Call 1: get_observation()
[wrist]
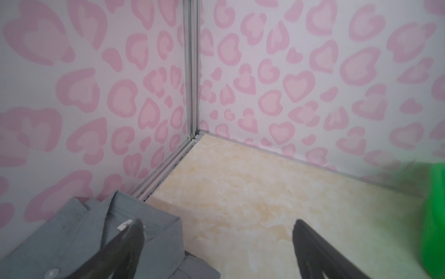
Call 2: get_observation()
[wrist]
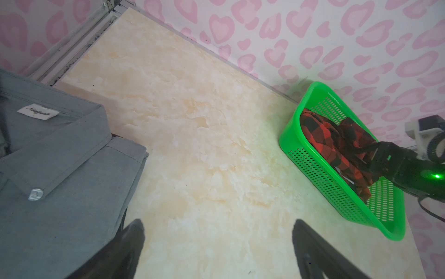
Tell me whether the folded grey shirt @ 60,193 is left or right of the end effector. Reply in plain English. I'd say left.
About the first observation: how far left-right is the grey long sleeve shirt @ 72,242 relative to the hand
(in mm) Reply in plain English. Roughly 194 mm left for the grey long sleeve shirt @ 72,242.
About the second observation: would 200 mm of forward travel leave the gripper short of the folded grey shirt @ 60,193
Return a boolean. False
